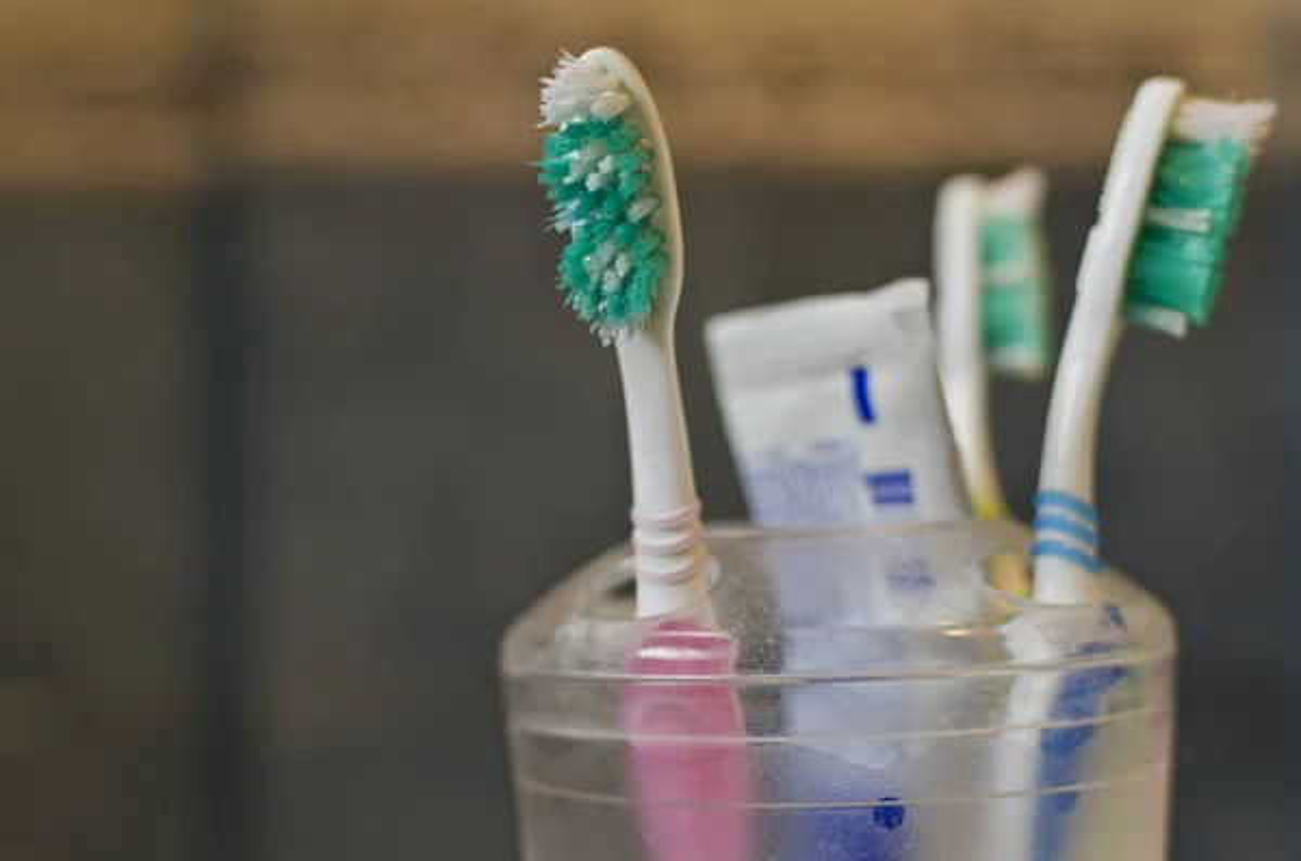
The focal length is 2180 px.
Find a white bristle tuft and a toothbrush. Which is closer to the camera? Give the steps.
White bristle tuft: at (1224, 120), depth: about 25.2 cm
Toothbrush: at (992, 319), depth: about 31.3 cm
Comparison: 25.2 < 31.3
Closer: white bristle tuft
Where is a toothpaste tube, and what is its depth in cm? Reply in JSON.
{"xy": [838, 410], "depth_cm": 27.4}
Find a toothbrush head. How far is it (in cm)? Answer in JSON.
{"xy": [608, 194], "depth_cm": 23.6}
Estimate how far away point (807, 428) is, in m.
0.277
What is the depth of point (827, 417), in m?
0.275
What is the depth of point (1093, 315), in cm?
25.3
